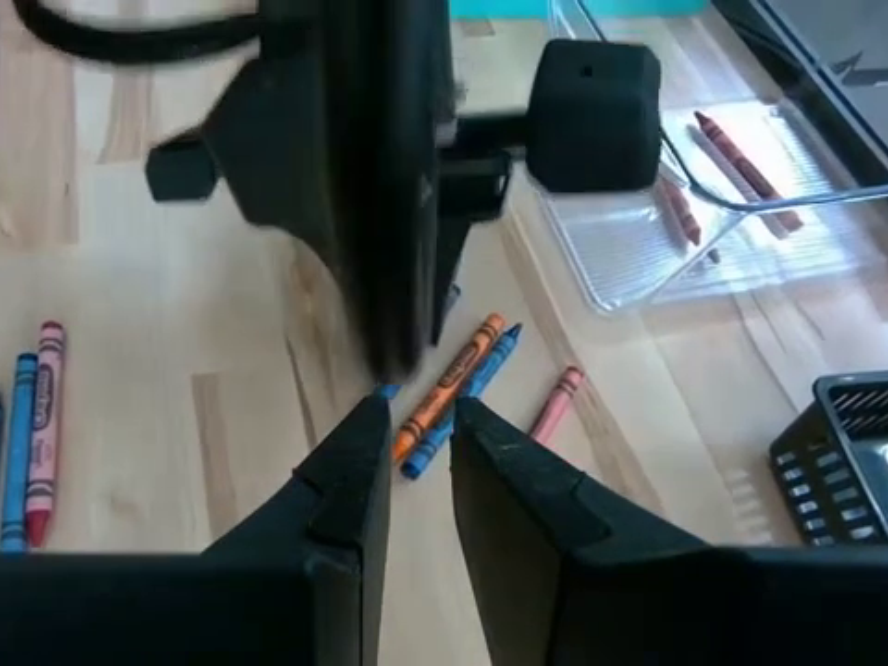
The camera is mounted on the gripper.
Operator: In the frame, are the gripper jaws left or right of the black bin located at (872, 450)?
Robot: left
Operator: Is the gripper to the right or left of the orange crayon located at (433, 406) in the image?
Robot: left
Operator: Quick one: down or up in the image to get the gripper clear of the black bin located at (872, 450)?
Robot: up
